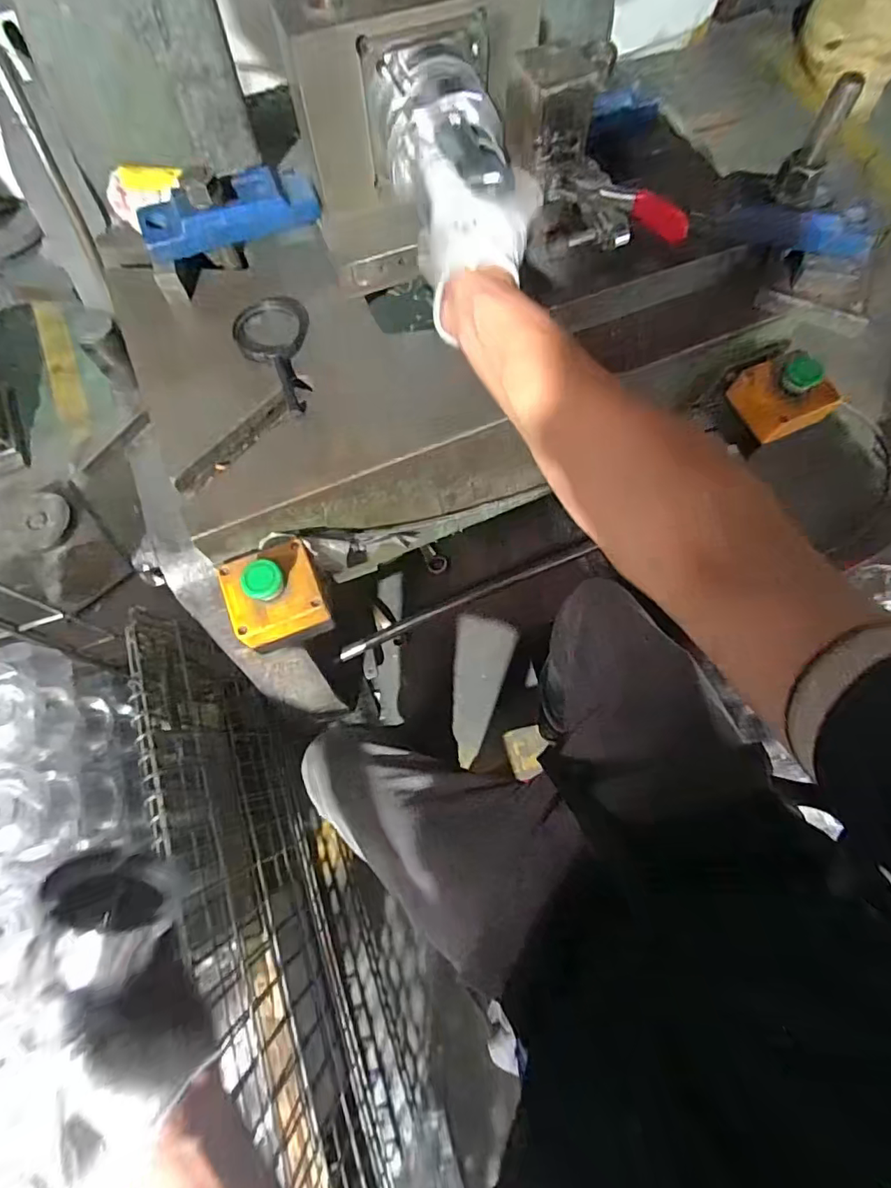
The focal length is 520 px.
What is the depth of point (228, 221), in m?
0.466
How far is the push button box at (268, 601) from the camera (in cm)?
46.8
